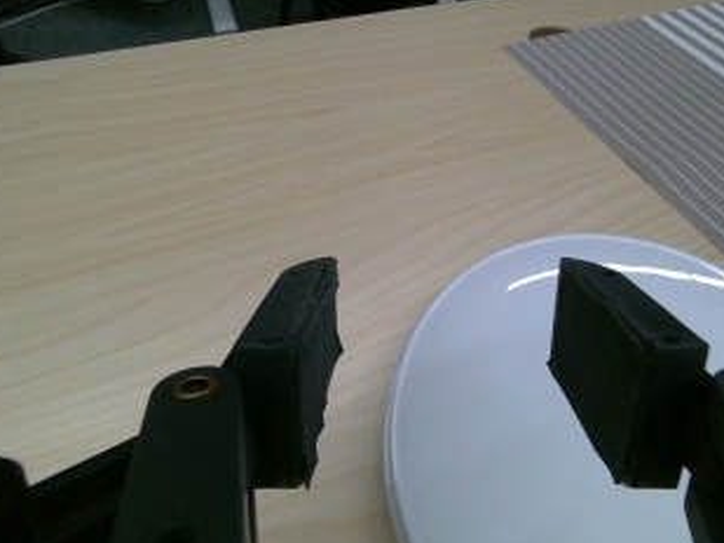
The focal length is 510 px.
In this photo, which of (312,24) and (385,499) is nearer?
(385,499)

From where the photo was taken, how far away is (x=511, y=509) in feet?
0.60

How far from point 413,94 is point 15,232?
250 millimetres

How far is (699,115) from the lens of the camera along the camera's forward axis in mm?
346

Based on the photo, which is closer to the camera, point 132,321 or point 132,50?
point 132,321

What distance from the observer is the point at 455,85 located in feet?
1.19

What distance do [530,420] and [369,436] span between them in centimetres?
6.7

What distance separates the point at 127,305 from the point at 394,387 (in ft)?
0.44

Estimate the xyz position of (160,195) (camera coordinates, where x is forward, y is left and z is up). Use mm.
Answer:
(290, 110, 42)

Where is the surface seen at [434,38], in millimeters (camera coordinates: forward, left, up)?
(404, -59, 187)

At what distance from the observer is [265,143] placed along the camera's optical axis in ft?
1.05

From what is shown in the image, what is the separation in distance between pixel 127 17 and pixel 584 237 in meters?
1.83

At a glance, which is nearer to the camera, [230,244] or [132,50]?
[230,244]

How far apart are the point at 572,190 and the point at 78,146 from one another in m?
0.30

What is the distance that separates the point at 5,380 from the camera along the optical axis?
22.2 centimetres

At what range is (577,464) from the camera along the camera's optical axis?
195 mm

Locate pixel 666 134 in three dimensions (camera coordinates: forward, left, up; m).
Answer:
(0.331, -0.209, 0.094)

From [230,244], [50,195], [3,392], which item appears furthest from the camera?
[50,195]

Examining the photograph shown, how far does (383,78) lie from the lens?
0.37m

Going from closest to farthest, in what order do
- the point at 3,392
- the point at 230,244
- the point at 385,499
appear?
the point at 385,499 < the point at 3,392 < the point at 230,244

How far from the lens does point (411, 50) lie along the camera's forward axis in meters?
0.39

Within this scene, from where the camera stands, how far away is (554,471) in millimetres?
193

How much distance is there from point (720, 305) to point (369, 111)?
0.775 ft
